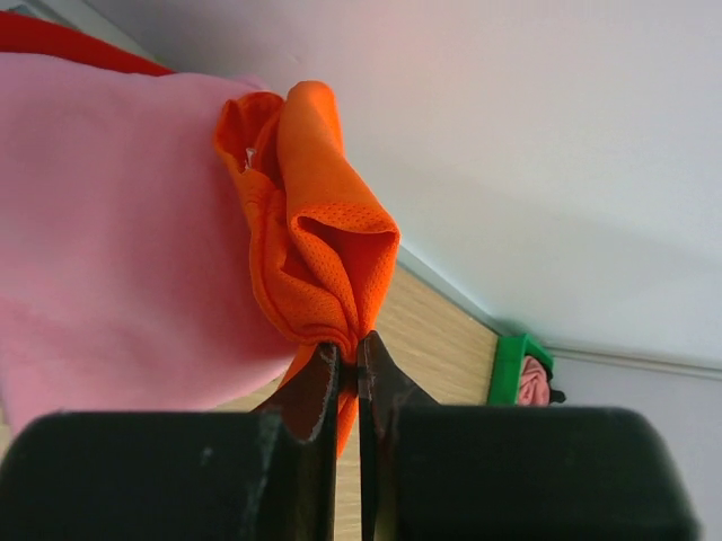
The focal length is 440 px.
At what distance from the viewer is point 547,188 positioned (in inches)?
16.20

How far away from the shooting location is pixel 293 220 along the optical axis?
0.445 feet

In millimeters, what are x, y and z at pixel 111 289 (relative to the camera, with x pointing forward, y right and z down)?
(223, -127, 8)

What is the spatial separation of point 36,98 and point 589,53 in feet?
0.968

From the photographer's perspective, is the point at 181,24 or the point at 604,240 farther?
the point at 604,240

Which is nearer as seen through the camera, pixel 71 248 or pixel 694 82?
pixel 71 248

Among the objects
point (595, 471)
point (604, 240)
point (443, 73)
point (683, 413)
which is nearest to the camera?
point (595, 471)

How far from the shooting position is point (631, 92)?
0.277 meters

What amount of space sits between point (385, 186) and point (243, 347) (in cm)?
28.1

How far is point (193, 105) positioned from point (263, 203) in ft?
0.448

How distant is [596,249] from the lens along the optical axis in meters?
0.516

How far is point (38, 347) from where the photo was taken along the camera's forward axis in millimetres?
217

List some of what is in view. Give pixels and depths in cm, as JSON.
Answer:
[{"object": "bunched orange cloth", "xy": [317, 254], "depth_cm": 13.5}, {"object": "pink shirt", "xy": [114, 237], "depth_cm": 22.1}]

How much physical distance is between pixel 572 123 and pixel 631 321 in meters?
0.576

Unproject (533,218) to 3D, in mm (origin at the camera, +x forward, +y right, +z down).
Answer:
(474, 184, -59)

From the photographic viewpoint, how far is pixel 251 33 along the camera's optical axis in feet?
1.004

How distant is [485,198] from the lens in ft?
1.510

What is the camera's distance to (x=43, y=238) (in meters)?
0.203
